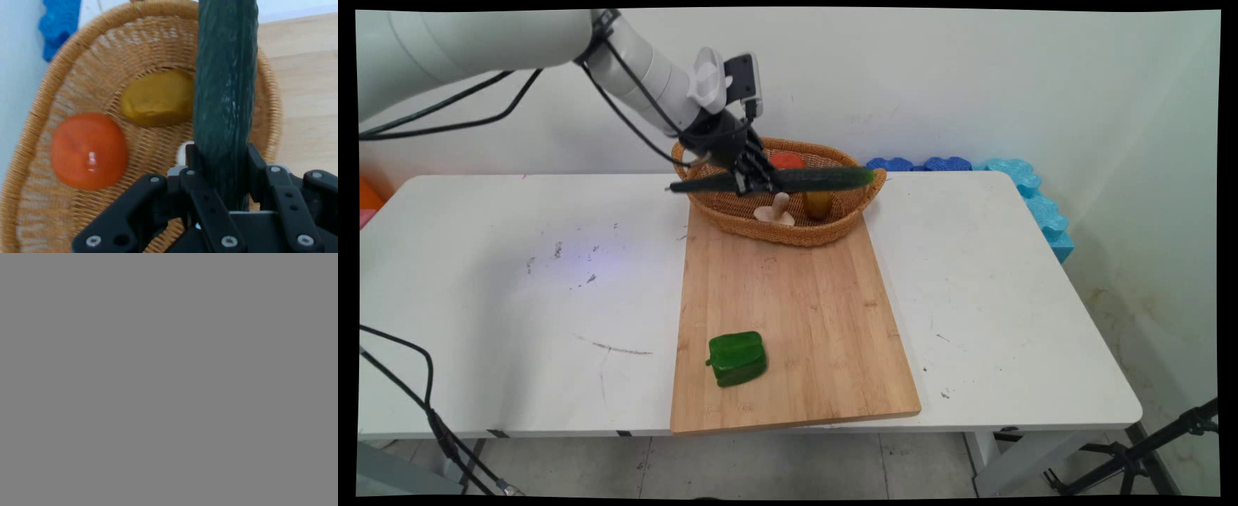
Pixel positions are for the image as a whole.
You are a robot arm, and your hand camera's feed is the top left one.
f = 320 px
Which lies at a shorter distance from the camera: the cucumber at pixel column 224, row 100 or the basket at pixel column 57, row 79? Reply in plain English. the cucumber
will need to grip the orange-red tomato at pixel column 89, row 150, how wide is it
Reply in plain English. 3.2 inches
From this vantage point, how far off is the orange-red tomato at pixel column 89, row 150? Reply in plain English. About 13.0 inches from the camera.
